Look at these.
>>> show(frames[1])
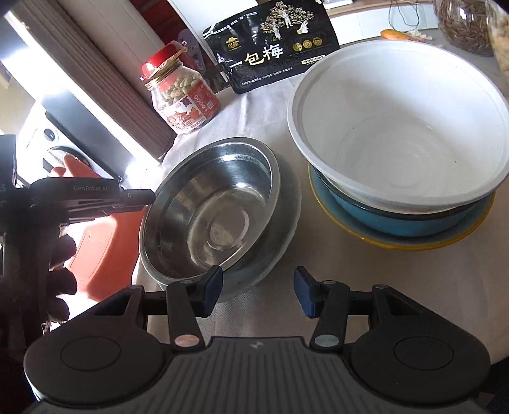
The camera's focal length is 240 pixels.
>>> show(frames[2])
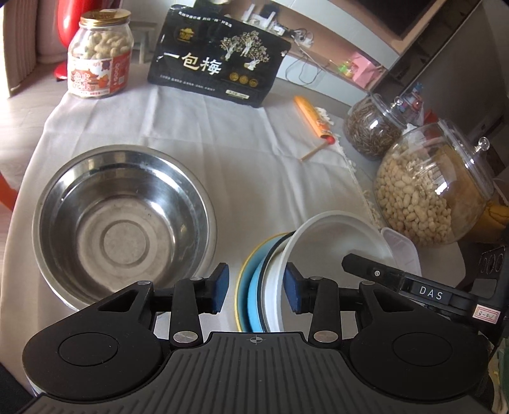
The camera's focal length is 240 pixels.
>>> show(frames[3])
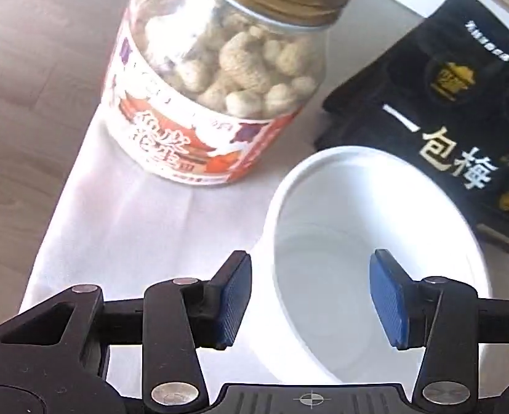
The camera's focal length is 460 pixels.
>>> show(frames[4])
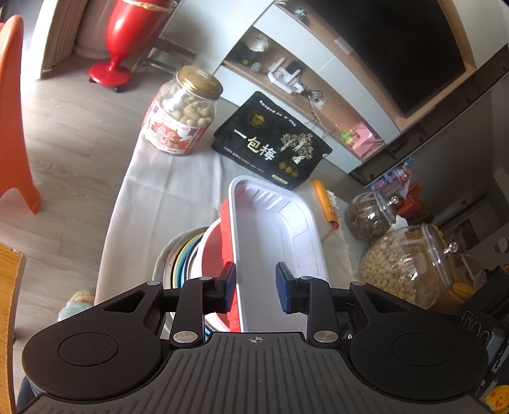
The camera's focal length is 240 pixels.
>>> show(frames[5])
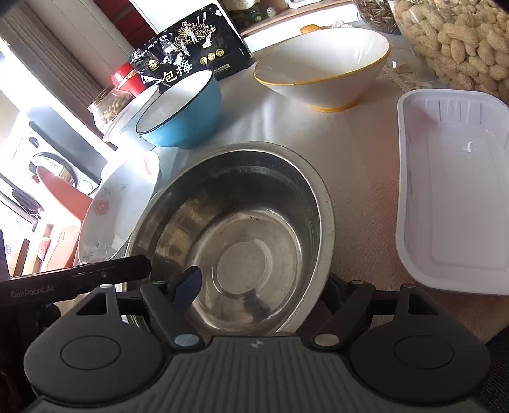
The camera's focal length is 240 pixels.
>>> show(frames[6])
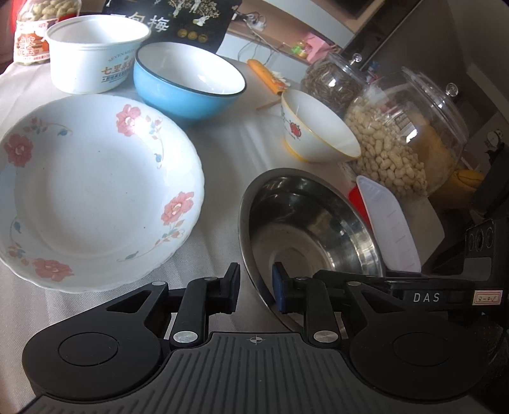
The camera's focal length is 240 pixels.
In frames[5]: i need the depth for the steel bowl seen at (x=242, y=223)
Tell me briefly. About 184 mm from the camera.
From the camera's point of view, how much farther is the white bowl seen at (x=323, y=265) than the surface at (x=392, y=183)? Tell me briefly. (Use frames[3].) Around 44 mm, I think.
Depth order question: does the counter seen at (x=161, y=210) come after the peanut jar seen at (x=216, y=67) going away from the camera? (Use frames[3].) yes
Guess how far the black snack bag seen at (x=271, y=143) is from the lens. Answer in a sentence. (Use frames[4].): It's 519 mm away.
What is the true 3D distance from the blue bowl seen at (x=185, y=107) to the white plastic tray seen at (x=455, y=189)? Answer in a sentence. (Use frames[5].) It comes to 289 mm.
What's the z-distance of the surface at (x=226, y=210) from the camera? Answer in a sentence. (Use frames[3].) Its depth is about 289 mm.
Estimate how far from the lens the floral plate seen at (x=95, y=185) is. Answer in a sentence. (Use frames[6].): The camera is 170 mm from the floral plate seen at (x=95, y=185).
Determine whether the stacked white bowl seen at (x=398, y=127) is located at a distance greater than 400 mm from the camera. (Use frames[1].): no
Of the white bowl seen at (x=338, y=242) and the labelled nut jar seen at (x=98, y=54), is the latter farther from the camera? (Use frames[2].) yes
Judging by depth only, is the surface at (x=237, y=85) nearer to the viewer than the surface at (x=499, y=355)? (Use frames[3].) yes
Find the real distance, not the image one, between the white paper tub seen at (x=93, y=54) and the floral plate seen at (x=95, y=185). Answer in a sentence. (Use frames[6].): My estimate is 149 mm.
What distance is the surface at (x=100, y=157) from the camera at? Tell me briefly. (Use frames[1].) Approximately 1379 mm.
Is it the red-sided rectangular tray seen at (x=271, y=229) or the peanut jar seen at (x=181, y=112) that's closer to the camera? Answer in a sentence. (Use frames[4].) That's the red-sided rectangular tray.
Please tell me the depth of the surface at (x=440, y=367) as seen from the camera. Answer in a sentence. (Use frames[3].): It's about 68 mm away.
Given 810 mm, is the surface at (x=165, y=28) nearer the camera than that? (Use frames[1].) no
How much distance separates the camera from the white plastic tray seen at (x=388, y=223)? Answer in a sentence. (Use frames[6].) It's about 389 mm away.
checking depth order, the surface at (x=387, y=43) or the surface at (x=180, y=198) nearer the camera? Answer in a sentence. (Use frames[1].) The surface at (x=387, y=43) is nearer.
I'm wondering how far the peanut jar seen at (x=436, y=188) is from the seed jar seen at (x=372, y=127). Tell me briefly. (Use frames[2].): Looks like 232 mm.
